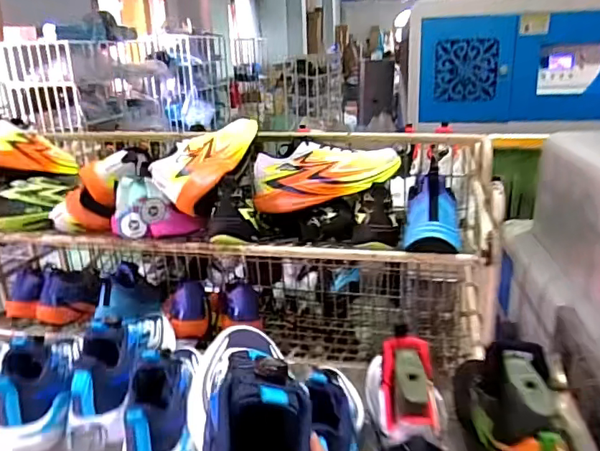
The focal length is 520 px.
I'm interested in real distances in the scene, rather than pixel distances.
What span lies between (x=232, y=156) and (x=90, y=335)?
393mm

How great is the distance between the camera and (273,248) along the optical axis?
82.2cm

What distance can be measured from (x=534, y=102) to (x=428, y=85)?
0.34 metres

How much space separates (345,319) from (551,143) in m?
0.57

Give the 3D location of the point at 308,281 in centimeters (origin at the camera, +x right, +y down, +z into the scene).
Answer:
(1.9, 13.1, 120.8)

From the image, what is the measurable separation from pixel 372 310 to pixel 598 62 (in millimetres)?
1093

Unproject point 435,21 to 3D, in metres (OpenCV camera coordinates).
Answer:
(0.420, -0.631, 1.609)

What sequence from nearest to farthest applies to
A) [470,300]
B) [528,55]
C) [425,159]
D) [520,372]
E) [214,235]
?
[520,372]
[214,235]
[470,300]
[425,159]
[528,55]

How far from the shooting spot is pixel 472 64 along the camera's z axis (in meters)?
1.65

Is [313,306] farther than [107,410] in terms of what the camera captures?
Yes

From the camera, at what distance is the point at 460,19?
159.5 centimetres

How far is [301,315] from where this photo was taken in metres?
1.21

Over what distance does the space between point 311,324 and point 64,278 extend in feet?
1.81

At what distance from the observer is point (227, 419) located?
0.36m

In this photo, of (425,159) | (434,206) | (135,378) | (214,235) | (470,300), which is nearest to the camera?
(135,378)

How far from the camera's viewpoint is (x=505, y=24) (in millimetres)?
1575

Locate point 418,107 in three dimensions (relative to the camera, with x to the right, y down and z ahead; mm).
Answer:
(392, -390, 1713)

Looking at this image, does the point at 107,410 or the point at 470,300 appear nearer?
the point at 107,410

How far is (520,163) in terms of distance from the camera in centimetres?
165.4

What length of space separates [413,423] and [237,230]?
440 mm

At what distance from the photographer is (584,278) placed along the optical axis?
0.89 m

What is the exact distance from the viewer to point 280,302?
1.22 metres

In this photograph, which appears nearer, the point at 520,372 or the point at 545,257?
the point at 520,372
